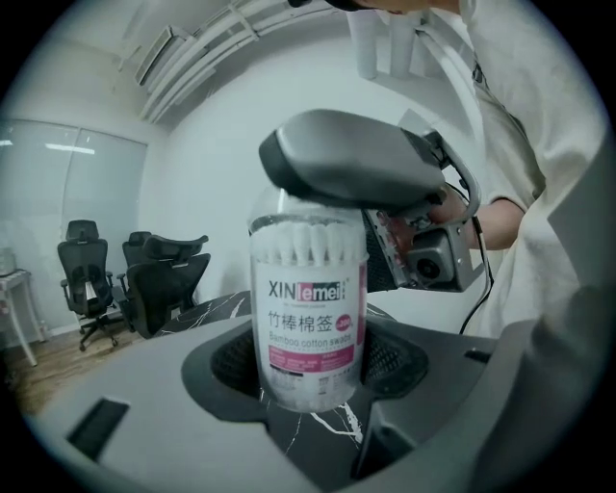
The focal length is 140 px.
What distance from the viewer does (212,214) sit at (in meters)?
1.066

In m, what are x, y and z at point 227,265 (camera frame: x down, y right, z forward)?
(0.152, -0.604, 1.032)

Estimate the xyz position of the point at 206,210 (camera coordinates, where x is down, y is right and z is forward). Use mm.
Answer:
(-303, -861, 1093)

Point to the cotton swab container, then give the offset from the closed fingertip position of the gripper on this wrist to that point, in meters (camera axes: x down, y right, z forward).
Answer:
(309, 318), offset (-0.023, -0.007, -0.053)

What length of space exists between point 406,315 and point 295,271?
85.7 cm

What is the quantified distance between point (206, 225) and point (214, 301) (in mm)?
792

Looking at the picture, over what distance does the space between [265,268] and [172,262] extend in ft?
2.909

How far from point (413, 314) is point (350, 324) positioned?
840 millimetres

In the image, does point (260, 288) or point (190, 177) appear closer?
point (260, 288)

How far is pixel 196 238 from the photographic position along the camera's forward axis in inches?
45.83

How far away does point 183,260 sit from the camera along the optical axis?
659mm

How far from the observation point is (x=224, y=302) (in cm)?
59.3

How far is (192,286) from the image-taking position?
0.860 m

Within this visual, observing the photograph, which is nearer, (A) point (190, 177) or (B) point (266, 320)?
(B) point (266, 320)

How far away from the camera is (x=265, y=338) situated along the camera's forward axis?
62mm

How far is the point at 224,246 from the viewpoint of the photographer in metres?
1.029

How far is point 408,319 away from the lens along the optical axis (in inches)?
24.67

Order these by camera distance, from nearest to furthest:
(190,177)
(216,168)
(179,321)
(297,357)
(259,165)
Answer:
1. (297,357)
2. (179,321)
3. (259,165)
4. (216,168)
5. (190,177)
